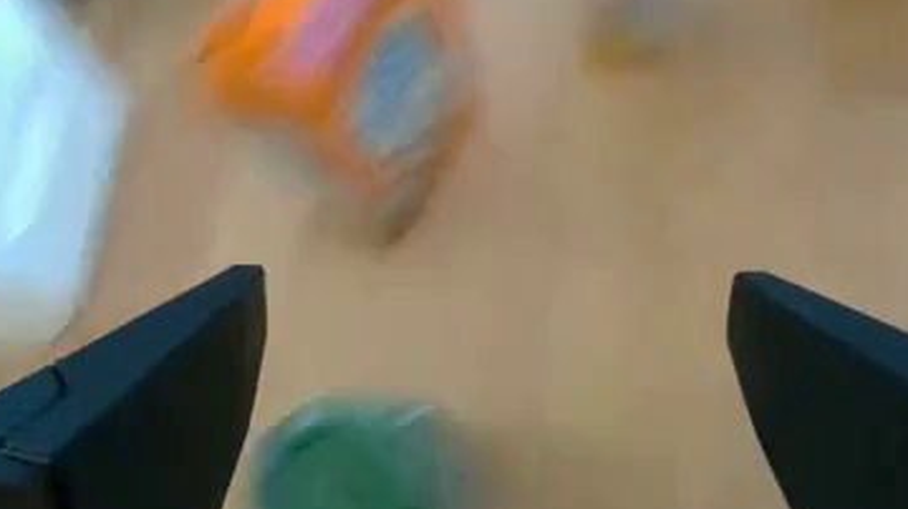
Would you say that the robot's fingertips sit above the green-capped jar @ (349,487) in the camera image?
Yes.

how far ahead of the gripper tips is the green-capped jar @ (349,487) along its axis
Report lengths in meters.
Something like 0.055 m.

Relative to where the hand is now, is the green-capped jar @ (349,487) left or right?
Hmm, left.

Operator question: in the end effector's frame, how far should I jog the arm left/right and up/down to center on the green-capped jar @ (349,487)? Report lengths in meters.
Shift 0.026 m left and 0.080 m down.

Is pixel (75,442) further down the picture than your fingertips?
Yes.

